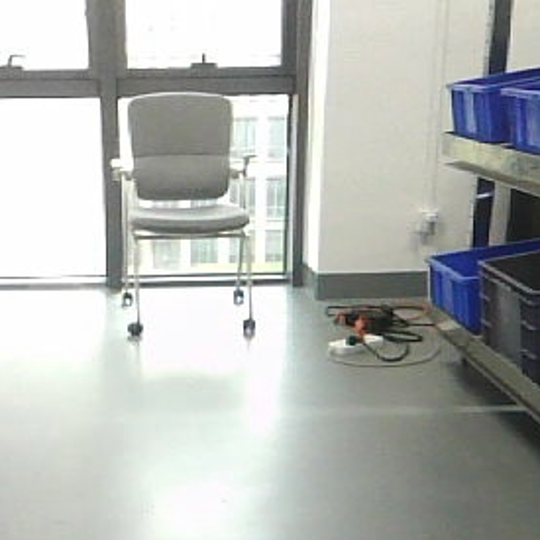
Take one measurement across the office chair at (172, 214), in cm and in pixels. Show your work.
Actual size ≈ 49.0 cm
Endpoints: (128, 216), (246, 211)
Size in the image = √((246 - 128)² + (216 - 211)²) = 118 px
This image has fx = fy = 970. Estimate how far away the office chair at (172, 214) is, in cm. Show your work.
Depth = focal length × actual size / size in the image = 970 × 49.0 / 118 = 402.8 cm
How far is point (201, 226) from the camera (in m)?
3.80
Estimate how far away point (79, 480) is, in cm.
243.1
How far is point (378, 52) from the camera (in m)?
3.91
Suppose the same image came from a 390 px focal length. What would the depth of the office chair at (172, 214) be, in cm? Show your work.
Depth = focal length × actual size / size in the image = 390 × 49.0 / 118 = 161.9 cm
